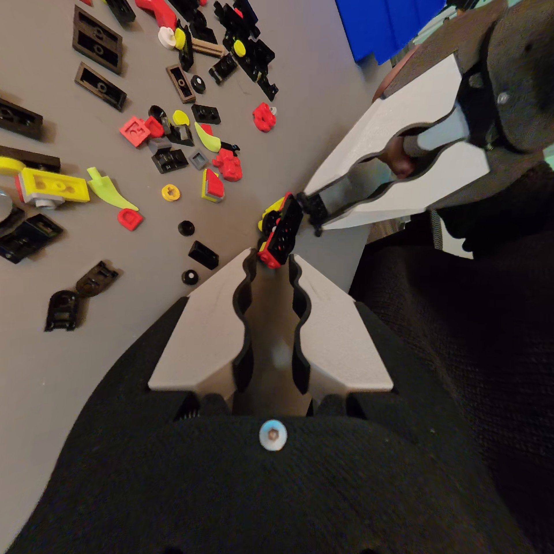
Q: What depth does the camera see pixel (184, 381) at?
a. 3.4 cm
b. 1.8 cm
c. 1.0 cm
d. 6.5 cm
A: d.
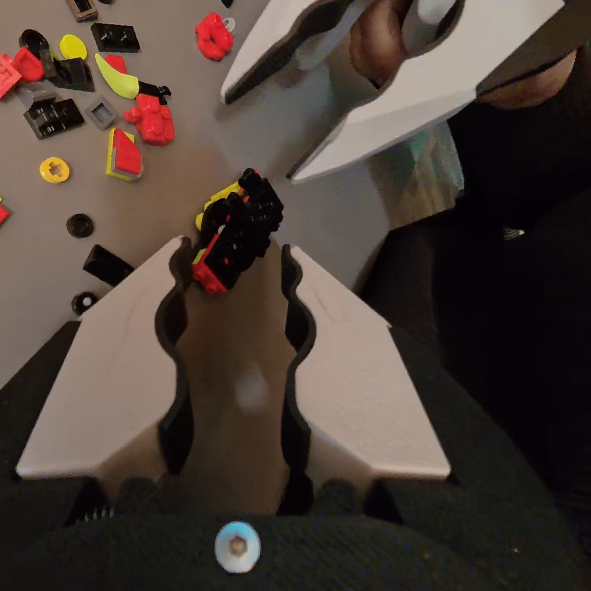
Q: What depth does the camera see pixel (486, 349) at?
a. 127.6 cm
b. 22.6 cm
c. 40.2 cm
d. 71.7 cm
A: b.
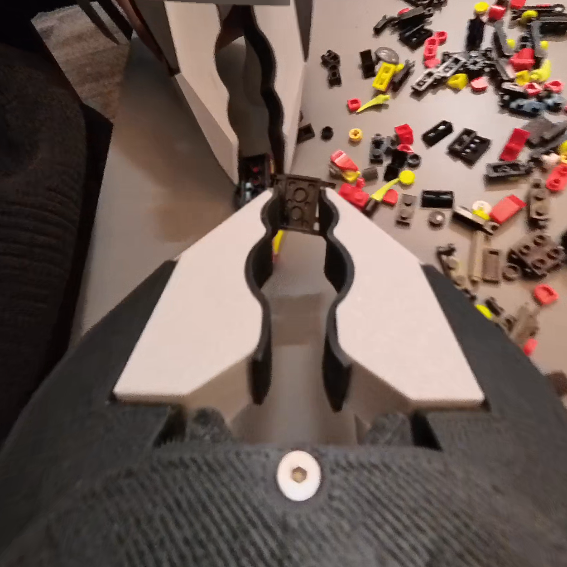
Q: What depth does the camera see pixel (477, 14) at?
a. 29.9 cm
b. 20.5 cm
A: b.
